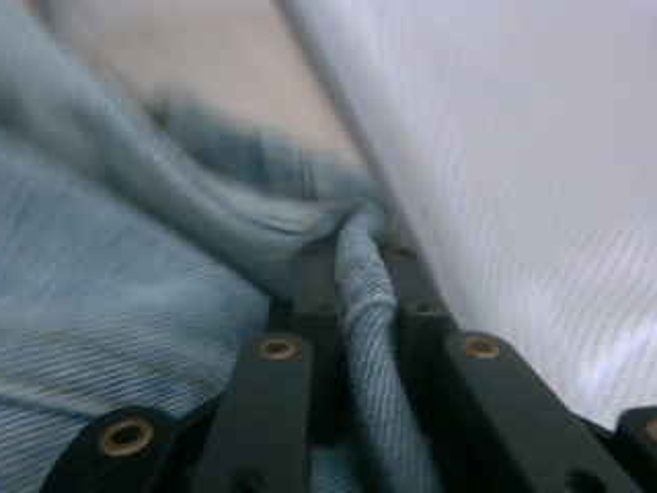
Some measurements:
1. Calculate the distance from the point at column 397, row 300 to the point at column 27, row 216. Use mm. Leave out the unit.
81
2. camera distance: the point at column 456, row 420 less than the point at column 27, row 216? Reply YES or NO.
YES
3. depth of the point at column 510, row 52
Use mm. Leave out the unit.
234
